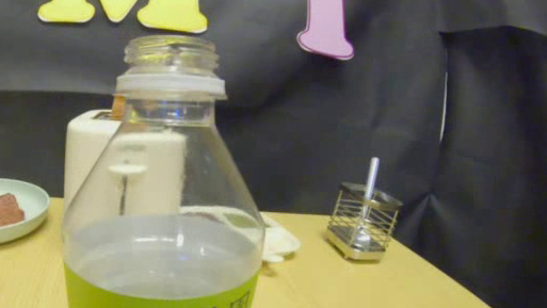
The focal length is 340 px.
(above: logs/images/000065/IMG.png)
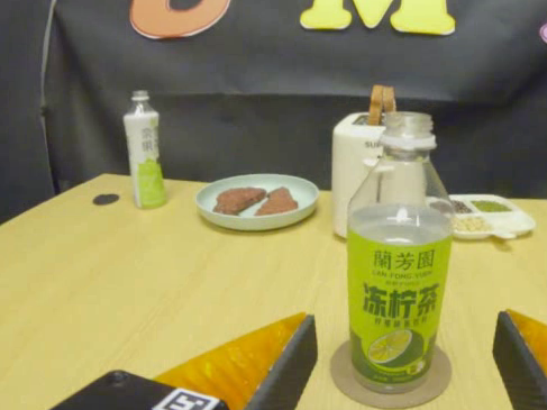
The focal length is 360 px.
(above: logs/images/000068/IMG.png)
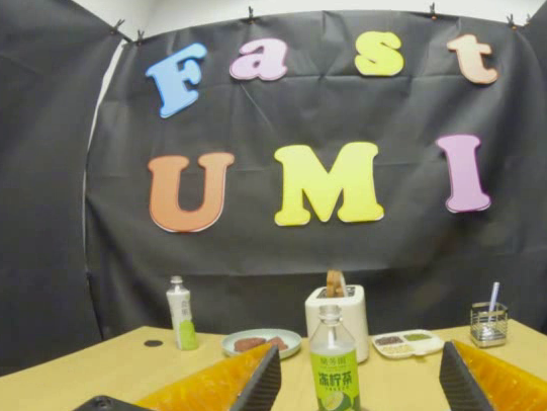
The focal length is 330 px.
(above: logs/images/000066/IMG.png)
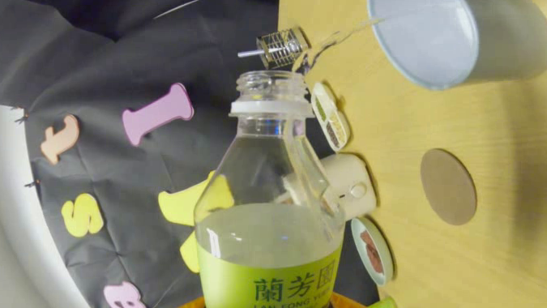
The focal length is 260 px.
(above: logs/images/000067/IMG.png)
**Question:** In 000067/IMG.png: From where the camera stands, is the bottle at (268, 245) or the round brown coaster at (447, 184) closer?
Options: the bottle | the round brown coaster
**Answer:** the bottle

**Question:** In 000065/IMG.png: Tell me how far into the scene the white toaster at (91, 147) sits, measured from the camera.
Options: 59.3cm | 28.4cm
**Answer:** 28.4cm

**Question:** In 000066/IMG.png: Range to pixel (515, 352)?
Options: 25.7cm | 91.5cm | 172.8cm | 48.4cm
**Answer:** 48.4cm

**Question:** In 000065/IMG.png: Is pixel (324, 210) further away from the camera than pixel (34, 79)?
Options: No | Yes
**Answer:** Yes

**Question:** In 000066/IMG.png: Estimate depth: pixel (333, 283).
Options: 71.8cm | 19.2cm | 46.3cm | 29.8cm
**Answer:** 71.8cm

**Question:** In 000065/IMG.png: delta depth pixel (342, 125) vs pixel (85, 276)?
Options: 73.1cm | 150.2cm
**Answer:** 73.1cm

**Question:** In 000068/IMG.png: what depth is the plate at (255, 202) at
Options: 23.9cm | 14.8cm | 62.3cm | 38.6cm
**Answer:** 62.3cm

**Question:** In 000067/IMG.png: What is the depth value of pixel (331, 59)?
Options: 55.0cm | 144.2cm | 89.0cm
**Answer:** 55.0cm

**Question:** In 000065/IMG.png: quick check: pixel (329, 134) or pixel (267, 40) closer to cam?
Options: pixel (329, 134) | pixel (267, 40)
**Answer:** pixel (267, 40)

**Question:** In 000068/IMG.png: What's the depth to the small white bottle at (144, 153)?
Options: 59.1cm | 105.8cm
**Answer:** 59.1cm

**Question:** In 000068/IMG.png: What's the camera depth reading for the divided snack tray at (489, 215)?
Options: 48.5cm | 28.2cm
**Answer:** 48.5cm

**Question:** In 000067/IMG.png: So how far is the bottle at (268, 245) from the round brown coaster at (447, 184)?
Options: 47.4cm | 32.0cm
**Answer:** 32.0cm

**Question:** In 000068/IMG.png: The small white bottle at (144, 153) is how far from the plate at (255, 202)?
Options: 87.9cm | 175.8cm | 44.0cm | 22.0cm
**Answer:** 22.0cm

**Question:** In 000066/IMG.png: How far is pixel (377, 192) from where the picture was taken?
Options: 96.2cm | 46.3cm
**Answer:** 96.2cm

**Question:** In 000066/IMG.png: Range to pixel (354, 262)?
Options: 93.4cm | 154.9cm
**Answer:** 93.4cm

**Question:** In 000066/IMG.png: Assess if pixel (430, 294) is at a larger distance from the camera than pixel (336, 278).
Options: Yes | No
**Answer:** Yes

